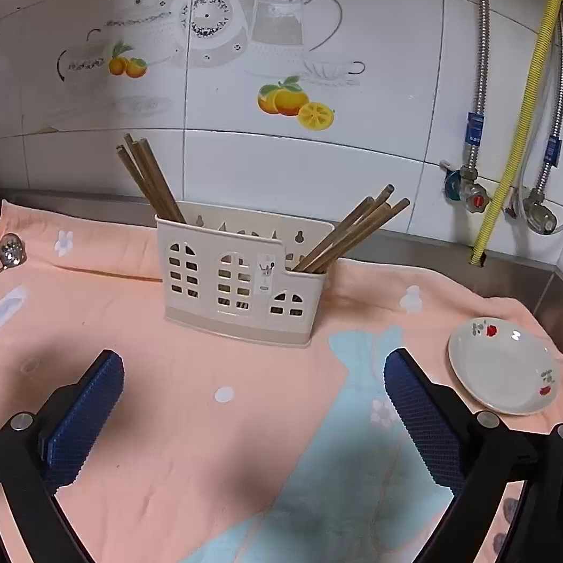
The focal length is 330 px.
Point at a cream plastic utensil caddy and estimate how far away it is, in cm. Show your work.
Location: (227, 262)
Opposite edges: (161, 262), (323, 286)
Apparent span = sqrt((323 - 161)^2 + (286 - 262)^2) = 164 px
Real span ≈ 18.6 cm
Distance = focal length * real span / apparent span = 330 * 18.6 / 164 = 37.4 cm
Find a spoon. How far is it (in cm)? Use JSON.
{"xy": [10, 248], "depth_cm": 48.2}
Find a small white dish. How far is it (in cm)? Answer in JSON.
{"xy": [499, 361], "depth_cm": 35.0}
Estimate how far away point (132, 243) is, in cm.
47.1
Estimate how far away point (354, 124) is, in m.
0.382
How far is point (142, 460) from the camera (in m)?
0.244
